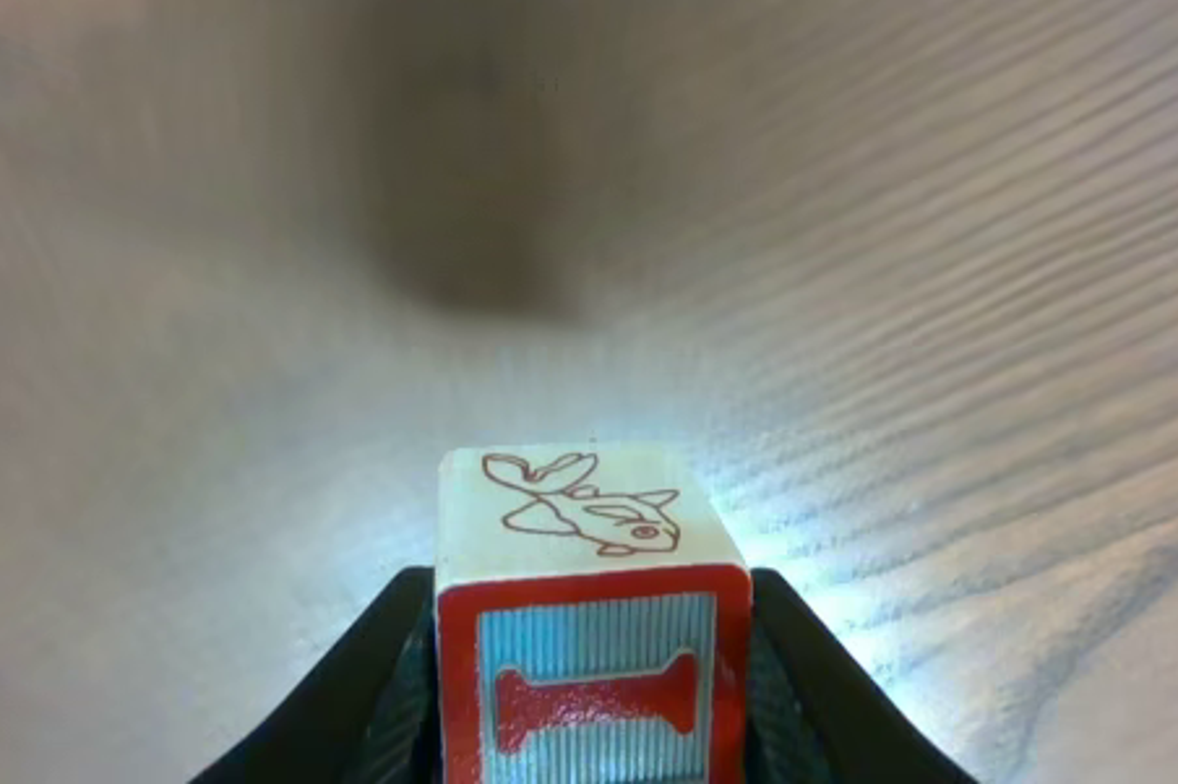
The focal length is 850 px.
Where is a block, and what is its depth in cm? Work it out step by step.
Position in the image: (592, 579)
Edges: (436, 614), (749, 614)
Size in the image = 749 - 436 = 313 px
Physical size: about 2.8 cm
Distance from the camera = focal length * physical size / size in the image = 850 * 2.8 / 313 = 7.6 cm
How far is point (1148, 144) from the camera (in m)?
0.163
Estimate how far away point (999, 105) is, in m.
0.160
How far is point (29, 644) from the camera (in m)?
0.164
